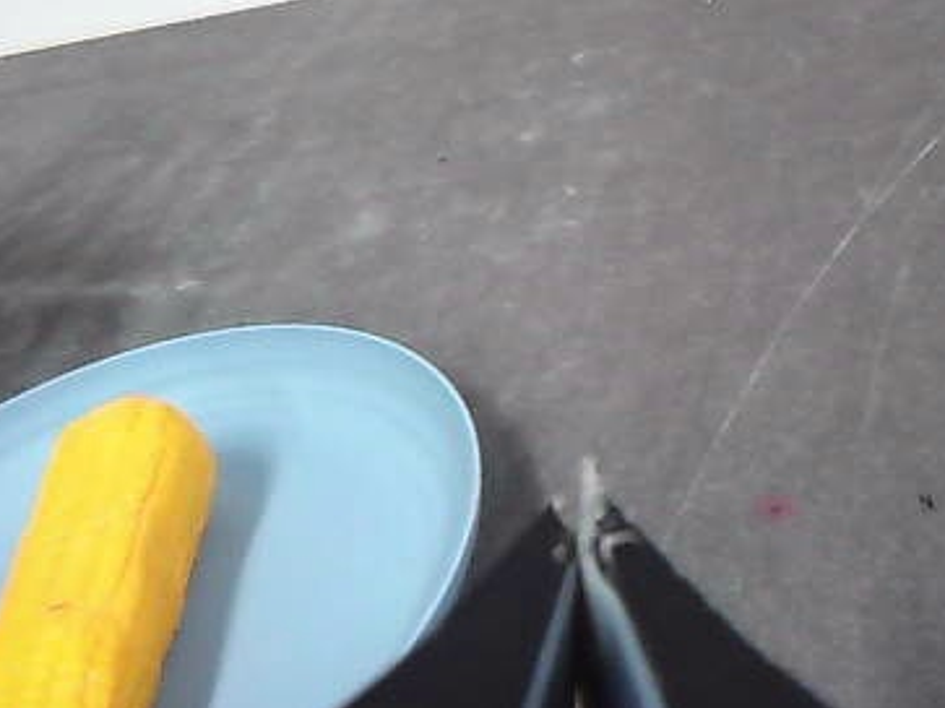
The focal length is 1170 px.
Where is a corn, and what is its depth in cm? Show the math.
Pixel: (92, 581)
Opposite edges: (12, 570), (178, 622)
Apparent size = √((178 - 12)² + (622 - 570)²) = 174 px
True size ≈ 4.0 cm
Distance from the camera = focal length · true size / apparent size = 1170 · 4.0 / 174 = 26.9 cm
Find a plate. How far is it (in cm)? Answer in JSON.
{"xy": [344, 545], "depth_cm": 31.4}
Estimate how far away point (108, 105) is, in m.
0.680
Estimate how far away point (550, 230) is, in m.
0.443
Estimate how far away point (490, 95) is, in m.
0.567
